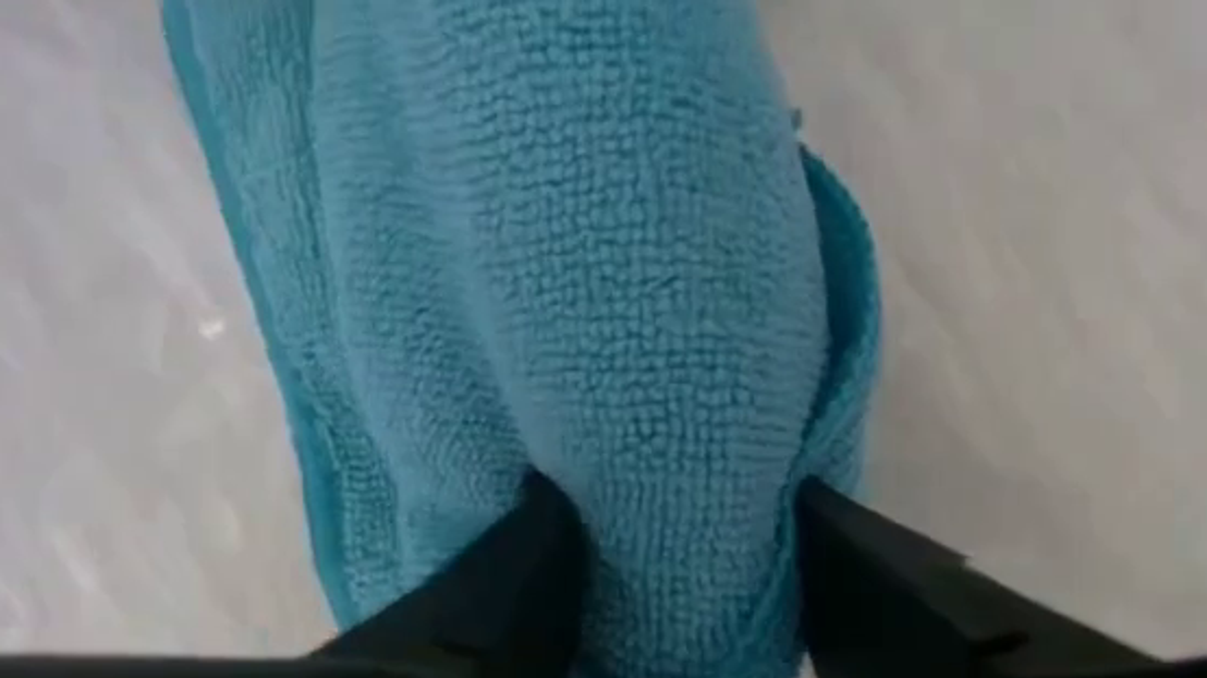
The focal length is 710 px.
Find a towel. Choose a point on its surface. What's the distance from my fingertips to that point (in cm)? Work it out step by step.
Where the fingertips would meet: pixel (687, 521), depth: about 11.0 cm
Towel: pixel (556, 253), depth: about 8.6 cm
Ahead = object depth - fingertip depth = 8.6 - 11.0 = -2.4 cm
Right of the fingertips: about -1.8 cm
Down from the fingertips: about -3.7 cm
Straight-line distance = sqrt(ahead^2 + right^2 + down^2) = sqrt((-2.4)^2 + (-1.8)^2 + (-3.7)^2) = 4.8 cm
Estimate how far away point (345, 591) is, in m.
0.114
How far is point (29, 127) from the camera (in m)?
0.122
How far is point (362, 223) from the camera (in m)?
0.099
